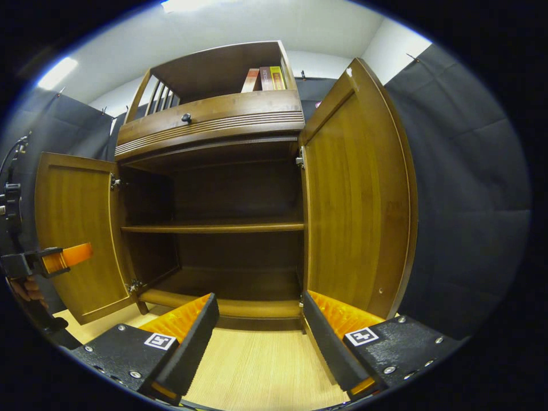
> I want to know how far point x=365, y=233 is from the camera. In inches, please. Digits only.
6.5
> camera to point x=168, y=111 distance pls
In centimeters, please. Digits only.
39.8
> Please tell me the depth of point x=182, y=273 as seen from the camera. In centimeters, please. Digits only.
71.2
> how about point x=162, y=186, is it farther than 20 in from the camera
yes
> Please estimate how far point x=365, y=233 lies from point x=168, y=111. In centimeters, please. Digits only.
57.2
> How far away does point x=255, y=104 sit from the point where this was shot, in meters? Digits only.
0.387
